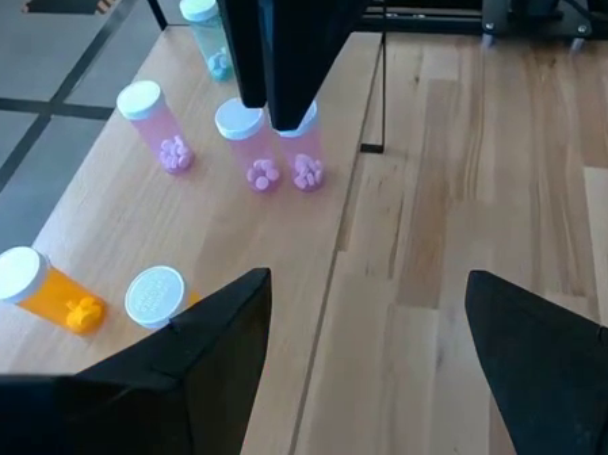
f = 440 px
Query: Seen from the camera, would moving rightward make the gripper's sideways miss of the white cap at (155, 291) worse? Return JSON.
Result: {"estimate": "yes"}
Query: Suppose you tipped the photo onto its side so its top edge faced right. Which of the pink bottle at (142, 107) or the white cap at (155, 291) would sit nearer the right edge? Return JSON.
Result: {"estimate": "the pink bottle"}
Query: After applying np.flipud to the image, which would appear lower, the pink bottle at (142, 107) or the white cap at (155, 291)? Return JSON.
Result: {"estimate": "the pink bottle"}
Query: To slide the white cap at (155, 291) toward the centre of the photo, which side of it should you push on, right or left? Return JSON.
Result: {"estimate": "left"}
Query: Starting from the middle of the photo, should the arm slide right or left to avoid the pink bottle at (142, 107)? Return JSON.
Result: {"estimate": "right"}
